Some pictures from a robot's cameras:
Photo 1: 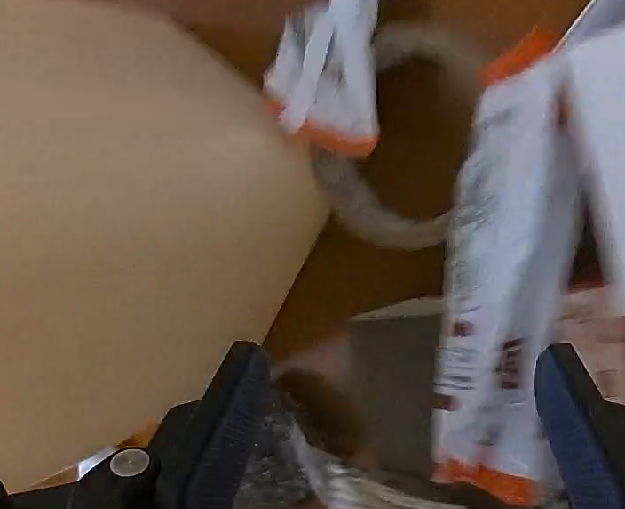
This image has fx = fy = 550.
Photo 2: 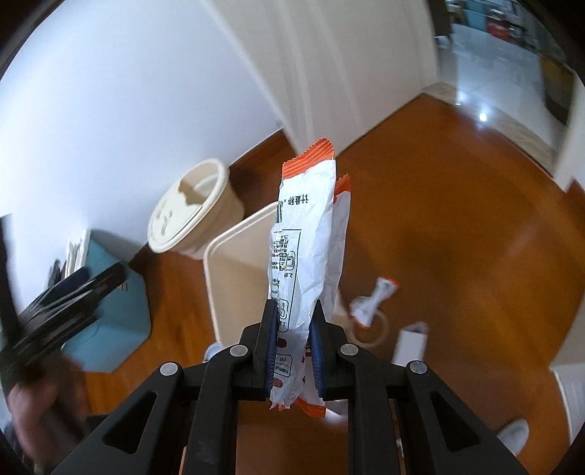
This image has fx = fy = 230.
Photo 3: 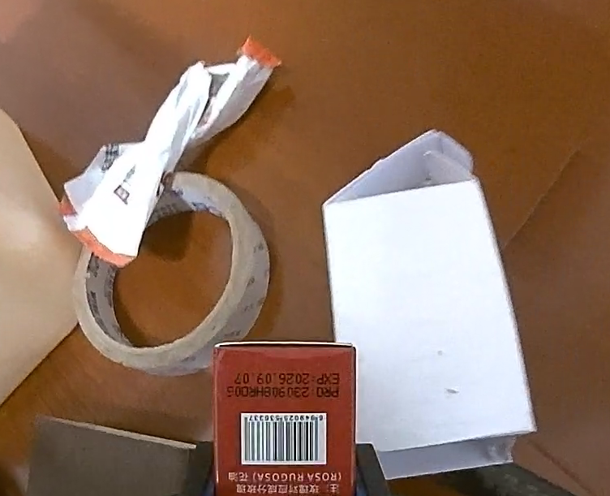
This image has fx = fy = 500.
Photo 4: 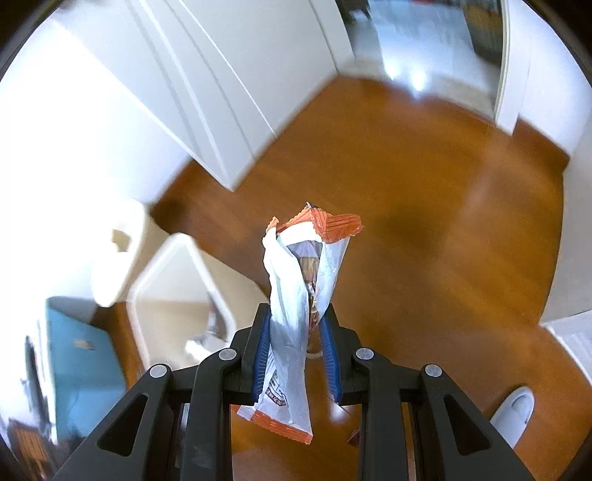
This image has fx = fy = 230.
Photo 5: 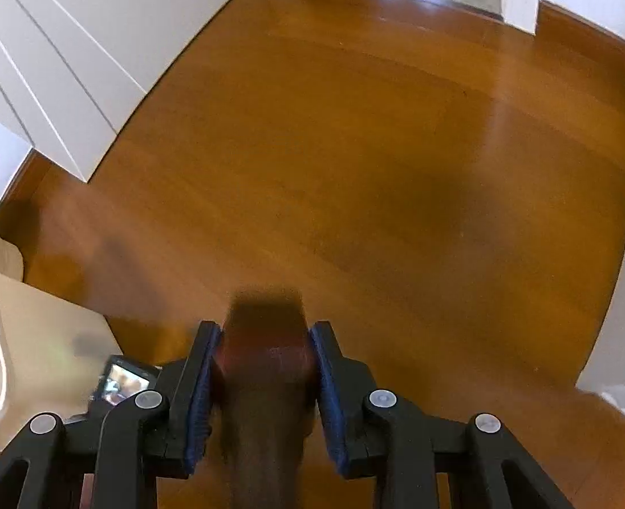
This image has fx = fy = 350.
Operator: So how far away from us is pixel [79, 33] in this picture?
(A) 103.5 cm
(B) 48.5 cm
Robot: B
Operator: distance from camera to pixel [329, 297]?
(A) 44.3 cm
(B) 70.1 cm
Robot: A
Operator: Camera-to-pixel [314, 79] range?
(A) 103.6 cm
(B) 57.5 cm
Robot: B
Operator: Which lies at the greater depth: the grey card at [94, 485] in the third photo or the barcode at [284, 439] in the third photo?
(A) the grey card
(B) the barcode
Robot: A
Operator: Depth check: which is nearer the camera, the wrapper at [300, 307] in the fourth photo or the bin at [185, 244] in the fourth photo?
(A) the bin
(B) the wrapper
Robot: B
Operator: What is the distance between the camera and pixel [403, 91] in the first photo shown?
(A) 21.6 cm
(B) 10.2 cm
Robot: A
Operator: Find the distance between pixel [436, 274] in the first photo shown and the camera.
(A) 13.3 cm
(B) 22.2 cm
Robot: B
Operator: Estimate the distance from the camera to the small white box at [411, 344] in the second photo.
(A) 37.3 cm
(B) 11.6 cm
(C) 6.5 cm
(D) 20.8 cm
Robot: A
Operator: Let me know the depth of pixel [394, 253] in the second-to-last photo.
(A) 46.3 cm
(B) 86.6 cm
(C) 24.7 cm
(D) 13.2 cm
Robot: A
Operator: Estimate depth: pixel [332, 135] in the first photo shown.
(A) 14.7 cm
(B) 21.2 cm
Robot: B
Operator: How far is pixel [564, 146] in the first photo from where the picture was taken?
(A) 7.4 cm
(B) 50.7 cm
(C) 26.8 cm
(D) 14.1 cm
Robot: D
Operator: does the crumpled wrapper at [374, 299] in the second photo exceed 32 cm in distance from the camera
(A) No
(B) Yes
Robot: B
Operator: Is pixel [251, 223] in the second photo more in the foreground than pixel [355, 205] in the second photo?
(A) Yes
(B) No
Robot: A
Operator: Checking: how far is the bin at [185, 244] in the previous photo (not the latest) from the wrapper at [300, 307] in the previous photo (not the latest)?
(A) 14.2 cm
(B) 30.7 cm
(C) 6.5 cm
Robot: B
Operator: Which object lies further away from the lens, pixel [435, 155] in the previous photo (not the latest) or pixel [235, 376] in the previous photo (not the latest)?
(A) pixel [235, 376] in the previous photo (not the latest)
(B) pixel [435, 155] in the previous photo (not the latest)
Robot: B
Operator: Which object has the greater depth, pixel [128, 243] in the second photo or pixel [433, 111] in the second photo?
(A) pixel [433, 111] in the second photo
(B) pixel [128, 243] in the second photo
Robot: B
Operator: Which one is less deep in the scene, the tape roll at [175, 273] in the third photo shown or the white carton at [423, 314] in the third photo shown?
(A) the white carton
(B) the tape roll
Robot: A
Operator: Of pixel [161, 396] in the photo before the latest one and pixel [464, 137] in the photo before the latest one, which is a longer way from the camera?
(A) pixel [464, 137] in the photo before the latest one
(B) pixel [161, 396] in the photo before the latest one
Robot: A
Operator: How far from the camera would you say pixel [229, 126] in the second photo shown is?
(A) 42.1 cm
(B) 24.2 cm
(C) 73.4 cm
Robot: C
